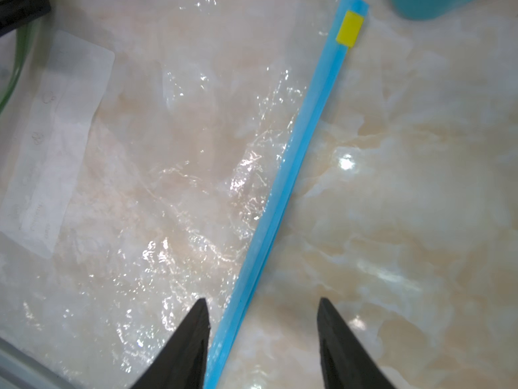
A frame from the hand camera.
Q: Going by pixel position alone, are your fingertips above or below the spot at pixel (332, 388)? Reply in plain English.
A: The fingertips appear above the spot at pixel (332, 388) in the photo.
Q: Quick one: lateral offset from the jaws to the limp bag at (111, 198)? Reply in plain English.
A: Roughly 0.104 m left.
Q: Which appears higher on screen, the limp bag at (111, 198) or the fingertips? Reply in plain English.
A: In the shot, the limp bag at (111, 198) appears higher than the fingertips.
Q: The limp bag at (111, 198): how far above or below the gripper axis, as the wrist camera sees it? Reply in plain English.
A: 0.016 m up relative to the gripper axis.
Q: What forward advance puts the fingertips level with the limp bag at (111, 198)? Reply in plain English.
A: I'd say 0.065 m.
